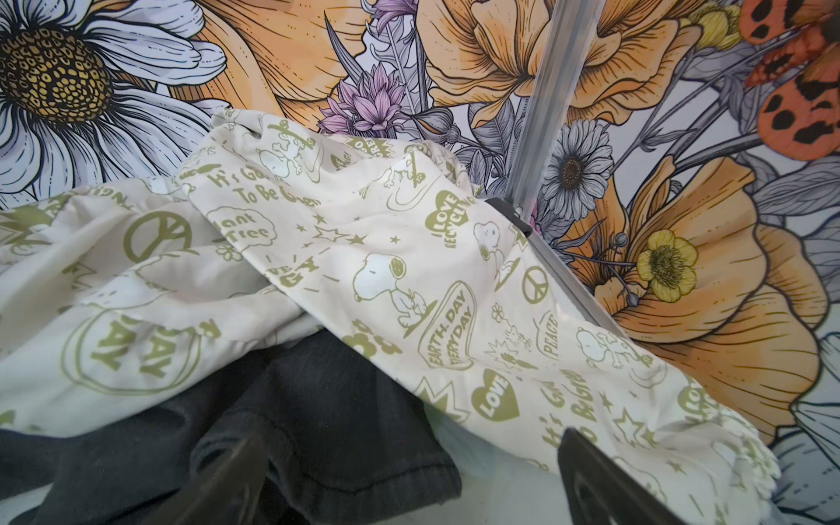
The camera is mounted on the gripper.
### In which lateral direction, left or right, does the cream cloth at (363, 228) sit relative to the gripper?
left

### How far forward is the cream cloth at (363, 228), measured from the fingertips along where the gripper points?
around 0.143 m

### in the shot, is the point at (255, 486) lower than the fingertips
yes

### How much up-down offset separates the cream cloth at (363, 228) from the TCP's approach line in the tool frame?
up by 0.021 m

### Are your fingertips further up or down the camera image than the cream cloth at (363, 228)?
down

